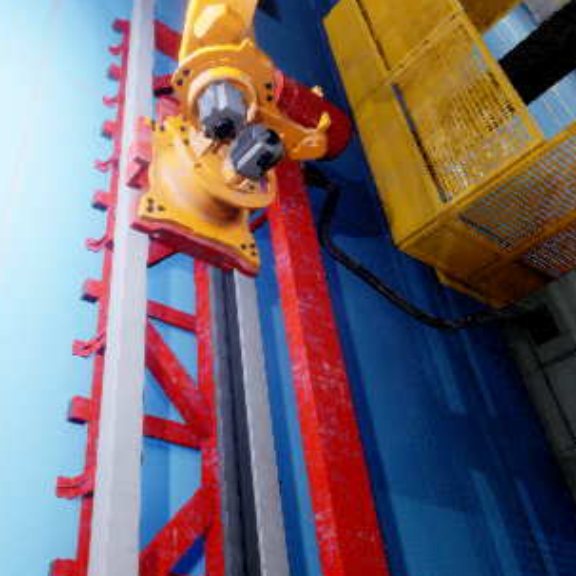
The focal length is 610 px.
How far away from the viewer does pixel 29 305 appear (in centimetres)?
278

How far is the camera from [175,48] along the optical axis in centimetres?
468

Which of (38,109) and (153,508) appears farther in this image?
(38,109)

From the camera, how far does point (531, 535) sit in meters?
4.74

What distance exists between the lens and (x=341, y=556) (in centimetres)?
253

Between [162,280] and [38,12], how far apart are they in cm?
225

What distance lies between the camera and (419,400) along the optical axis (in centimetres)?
469

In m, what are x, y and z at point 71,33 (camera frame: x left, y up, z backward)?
(1.59, 1.87, -4.11)

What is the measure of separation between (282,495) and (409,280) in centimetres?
279

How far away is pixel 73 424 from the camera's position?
8.70 ft

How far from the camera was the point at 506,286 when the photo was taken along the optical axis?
6537 millimetres

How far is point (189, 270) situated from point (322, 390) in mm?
1189

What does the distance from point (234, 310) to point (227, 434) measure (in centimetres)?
77

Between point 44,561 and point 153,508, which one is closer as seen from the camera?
point 44,561

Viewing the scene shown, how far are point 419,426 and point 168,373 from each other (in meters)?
2.19

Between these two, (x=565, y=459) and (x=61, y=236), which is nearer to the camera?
(x=61, y=236)

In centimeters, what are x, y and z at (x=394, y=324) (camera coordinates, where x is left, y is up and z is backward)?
(-79, -26, -502)

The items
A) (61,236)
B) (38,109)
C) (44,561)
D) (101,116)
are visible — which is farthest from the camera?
(101,116)

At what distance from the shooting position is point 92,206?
3.37 meters

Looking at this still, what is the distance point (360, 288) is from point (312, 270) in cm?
156

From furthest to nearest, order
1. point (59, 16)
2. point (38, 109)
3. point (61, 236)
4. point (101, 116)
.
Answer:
point (59, 16) → point (101, 116) → point (38, 109) → point (61, 236)

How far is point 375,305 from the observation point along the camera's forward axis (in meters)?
4.98

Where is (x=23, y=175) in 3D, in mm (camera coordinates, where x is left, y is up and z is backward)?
(1467, 620, -3141)
